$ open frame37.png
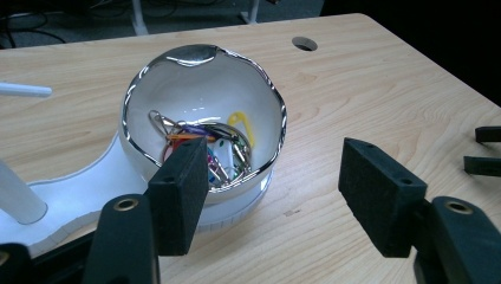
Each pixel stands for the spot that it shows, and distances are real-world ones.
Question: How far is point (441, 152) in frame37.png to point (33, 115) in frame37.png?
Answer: 51.1cm

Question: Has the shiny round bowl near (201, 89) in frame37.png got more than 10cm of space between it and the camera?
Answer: yes

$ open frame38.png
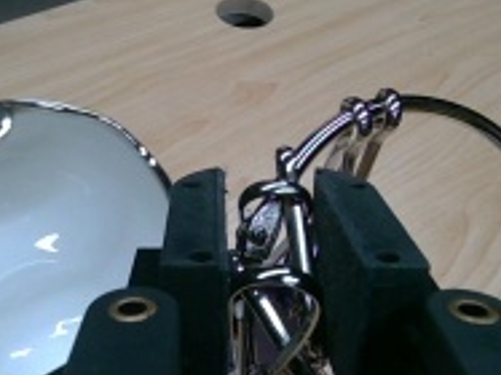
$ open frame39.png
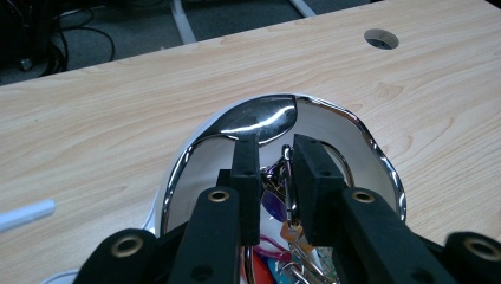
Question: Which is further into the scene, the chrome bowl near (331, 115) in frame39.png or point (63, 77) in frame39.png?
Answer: point (63, 77) in frame39.png

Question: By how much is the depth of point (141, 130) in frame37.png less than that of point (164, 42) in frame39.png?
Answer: 114.1cm

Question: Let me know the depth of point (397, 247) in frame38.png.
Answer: 8.1cm

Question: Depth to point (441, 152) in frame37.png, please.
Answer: 35.6cm

